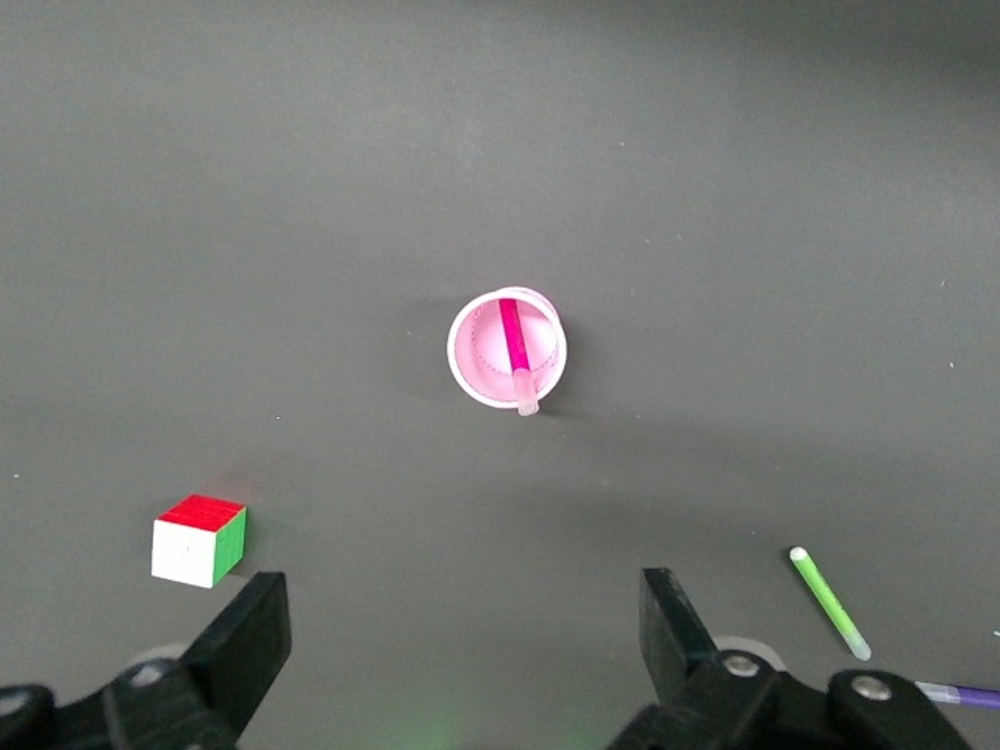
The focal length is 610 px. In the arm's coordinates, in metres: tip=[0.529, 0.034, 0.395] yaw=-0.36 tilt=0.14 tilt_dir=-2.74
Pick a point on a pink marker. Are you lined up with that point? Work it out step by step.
Pink marker: at (525, 394)
Where the gripper would land: (531, 389)
Offset right in the image ≈ -0.004 m
Offset up in the image ≈ -0.003 m
Image right, in the arm's axes = (cos(yaw), sin(yaw)) = (cos(-0.36), sin(-0.36)) = (0.936, -0.352)
Image up, in the arm's axes = (-sin(yaw), cos(yaw)) = (0.352, 0.936)
Move = offset right · image right + offset up · image up = -0.004 · (0.936, -0.352) + (-0.003) · (0.352, 0.936) = (-0.005, -0.001) m
New position = tip + move = (0.529, 0.034) + (-0.005, -0.001) = (0.524, 0.033) m
Distance to move = √((-0.005)² + (-0.001)²) = 0.005 m
Lined up (within 0.02 m)? 0.005 < 0.02, so yes
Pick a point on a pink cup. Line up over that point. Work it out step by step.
Pink cup: at (477, 342)
Where the gripper would land: (531, 389)
Offset right in the image ≈ -0.051 m
Offset up in the image ≈ 0.029 m
Image right, in the arm's axes = (cos(yaw), sin(yaw)) = (cos(-0.36), sin(-0.36)) = (0.936, -0.352)
Image up, in the arm's axes = (-sin(yaw), cos(yaw)) = (0.352, 0.936)
Move = offset right · image right + offset up · image up = -0.051 · (0.936, -0.352) + 0.029 · (0.352, 0.936) = (-0.038, 0.045) m
New position = tip + move = (0.529, 0.034) + (-0.038, 0.045) = (0.491, 0.079) m
Distance to move = √((-0.038)² + 0.045²) = 0.059 m
Lined up already (within 0.02 m)? 0.059 ≥ 0.02, so no
